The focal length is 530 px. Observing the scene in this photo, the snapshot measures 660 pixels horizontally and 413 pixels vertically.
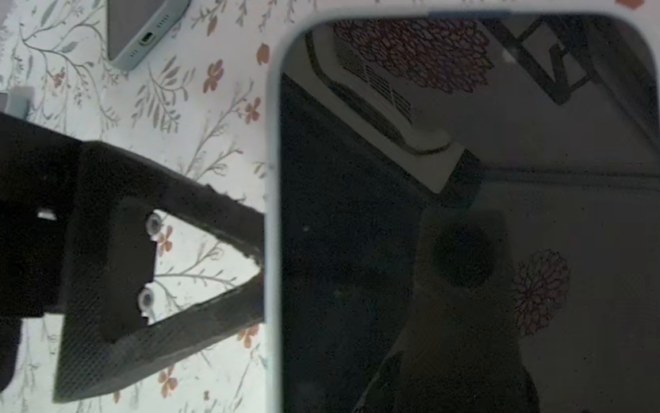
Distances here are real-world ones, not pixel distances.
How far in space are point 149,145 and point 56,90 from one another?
16.5 centimetres

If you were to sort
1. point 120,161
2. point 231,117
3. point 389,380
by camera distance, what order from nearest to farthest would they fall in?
point 389,380, point 120,161, point 231,117

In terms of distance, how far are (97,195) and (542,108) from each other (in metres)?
0.127

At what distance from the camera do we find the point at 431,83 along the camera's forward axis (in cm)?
9.6

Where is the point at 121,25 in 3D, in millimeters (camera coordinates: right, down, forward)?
(-118, -102, 373)

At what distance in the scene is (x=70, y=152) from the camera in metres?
0.175

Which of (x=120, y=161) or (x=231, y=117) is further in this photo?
(x=231, y=117)

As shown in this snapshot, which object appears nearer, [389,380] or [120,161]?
[389,380]

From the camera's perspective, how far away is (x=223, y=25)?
0.304m

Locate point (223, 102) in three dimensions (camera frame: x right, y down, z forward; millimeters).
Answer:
(-47, -47, 286)

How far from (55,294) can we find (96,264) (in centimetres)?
1.3

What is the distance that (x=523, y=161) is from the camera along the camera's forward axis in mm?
93

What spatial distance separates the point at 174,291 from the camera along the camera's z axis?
0.276m

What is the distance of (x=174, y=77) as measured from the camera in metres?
0.331

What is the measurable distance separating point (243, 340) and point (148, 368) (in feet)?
0.227

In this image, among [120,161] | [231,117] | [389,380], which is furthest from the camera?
[231,117]

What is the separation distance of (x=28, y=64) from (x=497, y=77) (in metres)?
0.513

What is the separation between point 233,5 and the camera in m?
0.302

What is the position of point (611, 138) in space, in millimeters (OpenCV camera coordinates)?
(52, -12, 89)

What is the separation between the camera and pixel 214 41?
30.8 cm

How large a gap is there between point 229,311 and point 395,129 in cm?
7.7

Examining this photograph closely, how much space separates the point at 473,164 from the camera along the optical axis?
0.095 metres
